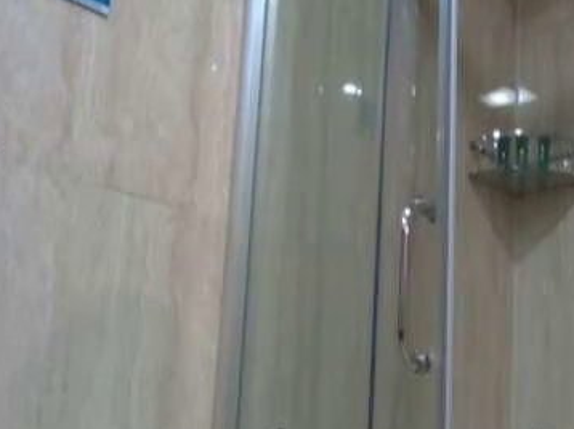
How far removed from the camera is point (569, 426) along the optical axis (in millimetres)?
1121

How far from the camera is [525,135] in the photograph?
1290 millimetres

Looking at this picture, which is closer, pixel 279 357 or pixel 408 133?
pixel 408 133

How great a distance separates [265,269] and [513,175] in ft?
2.442

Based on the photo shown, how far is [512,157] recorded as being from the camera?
4.221ft

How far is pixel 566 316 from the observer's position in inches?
46.69

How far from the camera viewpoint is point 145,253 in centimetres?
88.1

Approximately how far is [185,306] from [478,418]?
2.458 ft

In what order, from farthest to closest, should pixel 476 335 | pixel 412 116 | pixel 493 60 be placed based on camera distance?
pixel 493 60 > pixel 476 335 > pixel 412 116

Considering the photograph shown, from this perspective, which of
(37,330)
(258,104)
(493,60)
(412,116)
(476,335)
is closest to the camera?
(412,116)

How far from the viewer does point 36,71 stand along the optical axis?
0.847 metres

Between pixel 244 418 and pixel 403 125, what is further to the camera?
pixel 244 418

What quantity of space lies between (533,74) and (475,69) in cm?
19.0

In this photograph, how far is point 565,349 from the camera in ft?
3.842

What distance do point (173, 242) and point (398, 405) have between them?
460 millimetres

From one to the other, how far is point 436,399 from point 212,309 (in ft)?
1.506

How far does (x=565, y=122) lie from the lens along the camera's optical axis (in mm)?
1287

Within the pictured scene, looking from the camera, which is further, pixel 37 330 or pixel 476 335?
pixel 476 335

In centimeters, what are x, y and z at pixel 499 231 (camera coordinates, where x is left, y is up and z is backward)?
(-56.7, -3.1, -132.7)

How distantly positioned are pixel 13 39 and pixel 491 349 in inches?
42.48

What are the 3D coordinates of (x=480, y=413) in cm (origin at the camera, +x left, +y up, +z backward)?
(-47.7, -36.9, -121.3)

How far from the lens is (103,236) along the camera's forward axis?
0.858m

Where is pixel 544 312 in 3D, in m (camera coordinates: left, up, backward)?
(-0.655, -0.185, -1.235)
